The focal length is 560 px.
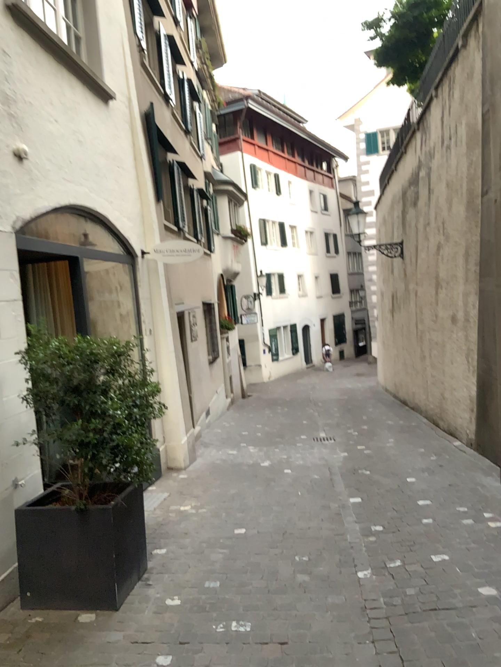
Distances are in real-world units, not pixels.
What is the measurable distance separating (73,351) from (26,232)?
1268 mm

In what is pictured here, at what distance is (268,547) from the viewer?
4062mm

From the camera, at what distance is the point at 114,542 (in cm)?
340

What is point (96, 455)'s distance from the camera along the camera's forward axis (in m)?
3.30

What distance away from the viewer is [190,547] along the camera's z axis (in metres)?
4.11

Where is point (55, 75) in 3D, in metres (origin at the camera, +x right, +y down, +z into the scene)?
(-1.66, -2.16, 4.72)

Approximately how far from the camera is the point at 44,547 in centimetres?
331

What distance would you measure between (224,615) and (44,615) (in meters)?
1.06

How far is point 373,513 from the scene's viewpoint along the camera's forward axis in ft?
15.2

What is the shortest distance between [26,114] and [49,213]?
28.6 inches

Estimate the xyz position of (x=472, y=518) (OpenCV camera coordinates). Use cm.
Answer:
(170, 144, 430)

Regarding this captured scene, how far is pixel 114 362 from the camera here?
360 cm

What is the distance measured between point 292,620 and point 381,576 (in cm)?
74

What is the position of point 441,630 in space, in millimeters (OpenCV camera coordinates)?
(942, 1489, 2785)

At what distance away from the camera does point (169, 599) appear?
3320 millimetres

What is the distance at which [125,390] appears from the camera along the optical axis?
3543 mm
